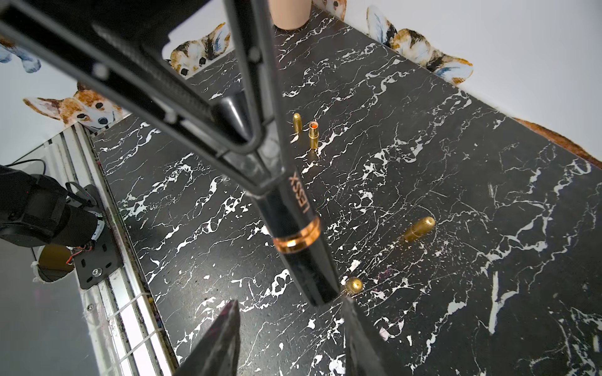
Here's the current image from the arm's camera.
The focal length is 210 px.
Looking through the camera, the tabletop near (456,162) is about 0.383 m away.
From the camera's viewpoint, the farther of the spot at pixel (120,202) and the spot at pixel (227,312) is the spot at pixel (120,202).
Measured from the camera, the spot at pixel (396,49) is 0.541 m away.
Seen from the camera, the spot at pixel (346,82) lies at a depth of 0.494 m.
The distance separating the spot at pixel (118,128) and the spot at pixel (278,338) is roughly 0.574 m.
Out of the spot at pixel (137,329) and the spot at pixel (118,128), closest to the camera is the spot at pixel (137,329).
